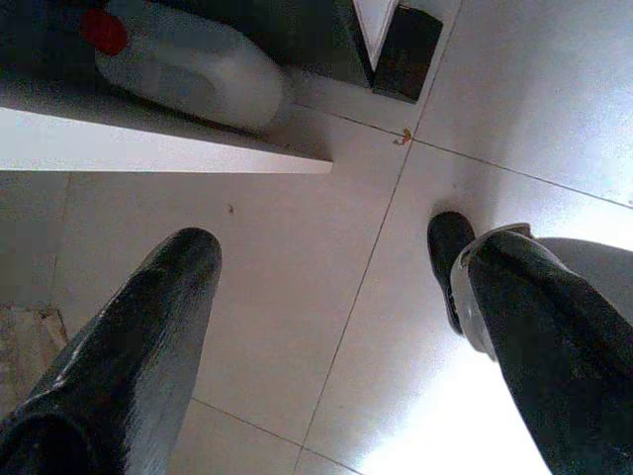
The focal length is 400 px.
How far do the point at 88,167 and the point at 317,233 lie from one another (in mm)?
497

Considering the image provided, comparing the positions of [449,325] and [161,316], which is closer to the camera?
[161,316]

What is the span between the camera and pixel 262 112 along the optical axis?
1.774ft

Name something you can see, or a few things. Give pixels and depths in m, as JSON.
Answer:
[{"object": "red cap", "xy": [104, 33], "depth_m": 0.418}]

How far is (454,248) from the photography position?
567mm

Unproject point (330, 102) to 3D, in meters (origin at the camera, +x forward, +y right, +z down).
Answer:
(0.632, 0.017, -0.210)

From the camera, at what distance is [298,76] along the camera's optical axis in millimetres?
633

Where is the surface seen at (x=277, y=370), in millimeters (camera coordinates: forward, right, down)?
(709, -75, 236)

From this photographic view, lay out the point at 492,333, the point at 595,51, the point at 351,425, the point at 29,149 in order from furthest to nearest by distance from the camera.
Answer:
the point at 351,425 → the point at 595,51 → the point at 29,149 → the point at 492,333

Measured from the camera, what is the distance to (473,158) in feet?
1.990

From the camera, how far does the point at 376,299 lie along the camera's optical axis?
65.8 cm

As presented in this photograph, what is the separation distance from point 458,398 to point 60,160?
66.0 centimetres

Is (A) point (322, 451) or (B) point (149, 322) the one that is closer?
(B) point (149, 322)

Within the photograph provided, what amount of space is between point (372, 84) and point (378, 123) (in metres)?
0.059

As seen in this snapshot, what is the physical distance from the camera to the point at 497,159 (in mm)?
600

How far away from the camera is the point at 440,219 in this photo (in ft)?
2.018

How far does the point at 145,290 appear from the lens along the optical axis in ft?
0.231

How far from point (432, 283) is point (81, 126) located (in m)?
0.566
